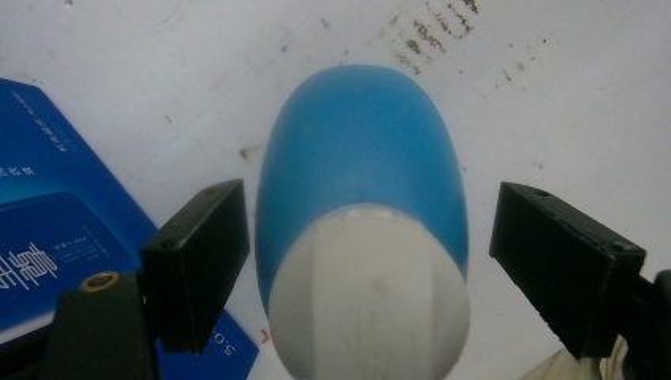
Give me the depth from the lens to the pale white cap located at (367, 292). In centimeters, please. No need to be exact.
Approximately 5 cm
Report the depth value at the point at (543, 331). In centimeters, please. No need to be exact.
Approximately 25 cm
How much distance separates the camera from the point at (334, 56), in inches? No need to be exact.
Approximately 9 in
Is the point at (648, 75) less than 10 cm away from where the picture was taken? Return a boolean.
False
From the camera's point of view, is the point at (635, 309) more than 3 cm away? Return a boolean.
True
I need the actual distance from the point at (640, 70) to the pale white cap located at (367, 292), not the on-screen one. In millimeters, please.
Approximately 282 mm
